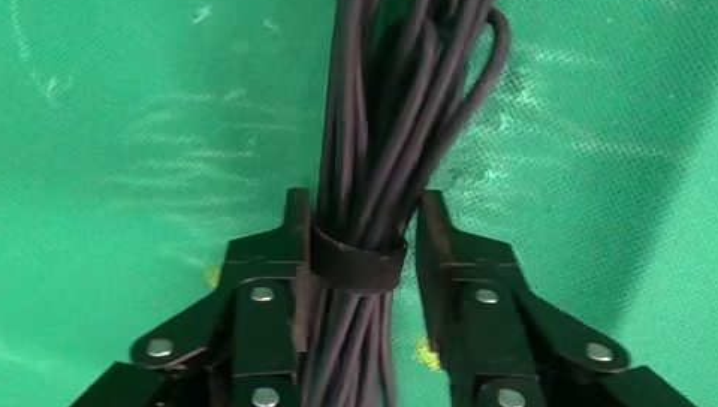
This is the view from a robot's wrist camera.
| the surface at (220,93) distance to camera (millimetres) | 177 |
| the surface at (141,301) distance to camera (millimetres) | 199 |
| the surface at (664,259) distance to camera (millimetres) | 182 |
